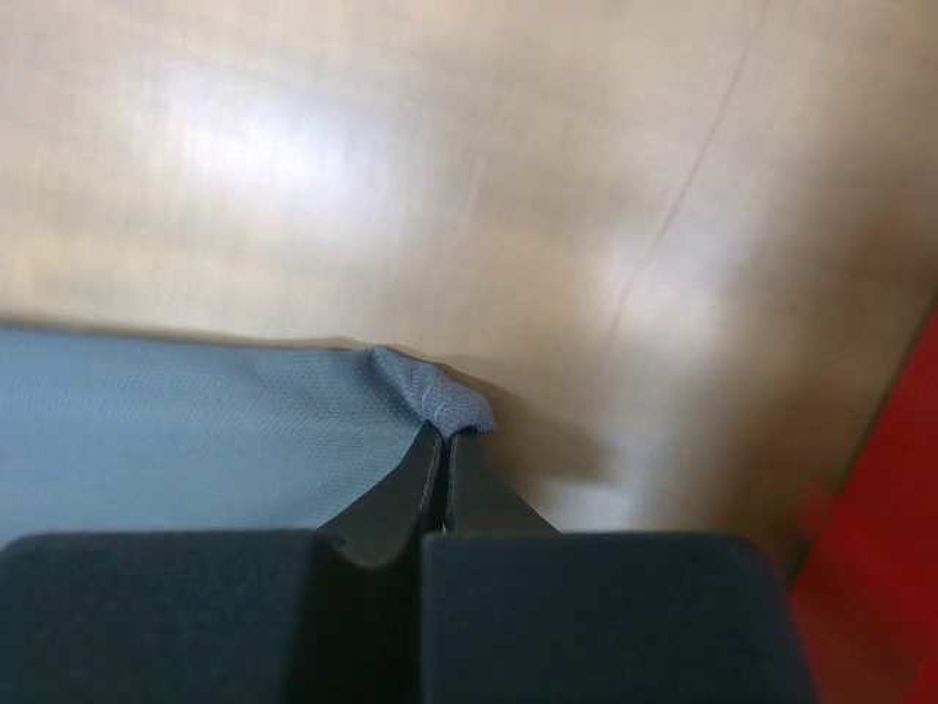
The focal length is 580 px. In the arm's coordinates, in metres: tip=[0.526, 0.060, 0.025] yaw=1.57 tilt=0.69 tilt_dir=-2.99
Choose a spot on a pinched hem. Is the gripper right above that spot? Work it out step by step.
Pinched hem: pixel (440, 404)
Spot straight below the gripper: (452, 425)
Gap right in the image ≈ -0.001 m
Gap up in the image ≈ 0.009 m
Image right, in the arm's axes = (cos(yaw), sin(yaw)) = (cos(1.57), sin(1.57)) = (0.001, 1.000)
Image up, in the arm's axes = (-sin(yaw), cos(yaw)) = (-1.000, 0.001)
Move = gap right × image right + gap up × image up = -0.001 × (0.001, 1.000) + 0.009 × (-1.000, 0.001) = (-0.009, -0.001) m
Goal = tip + move = (0.526, 0.060) + (-0.009, -0.001) = (0.517, 0.059) m
Length of the move = √((-0.009)² + (-0.001)²) = 0.009 m
Lined up (within 0.02 m)? 0.009 < 0.02, so yes
